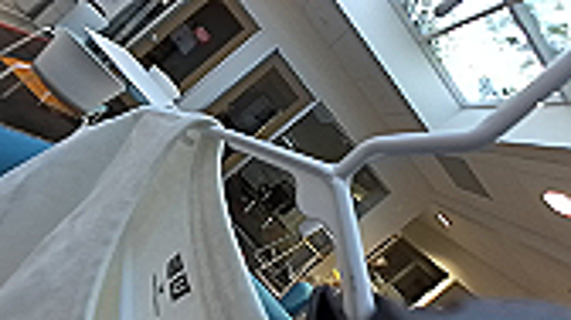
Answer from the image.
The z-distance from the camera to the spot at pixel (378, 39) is 340 centimeters.
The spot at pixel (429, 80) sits 346 centimeters from the camera.
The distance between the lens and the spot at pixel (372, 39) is 340 centimeters.
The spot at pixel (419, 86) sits 345 centimeters from the camera.
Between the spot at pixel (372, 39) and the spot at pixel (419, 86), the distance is 76 centimeters.
